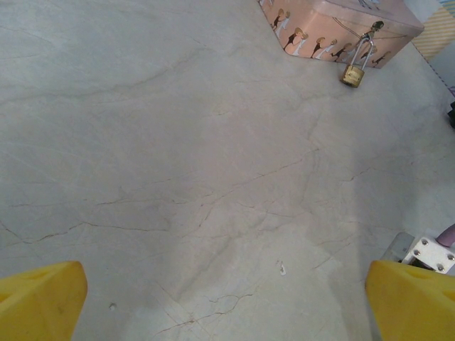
Sweeping left in the camera image, does the gripper travel toward or away from the brass padlock? Answer in JSON. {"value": "away from"}
If the brass padlock slid straight toward the gripper, which way would it move across this image, right or left? Answer in JSON. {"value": "left"}
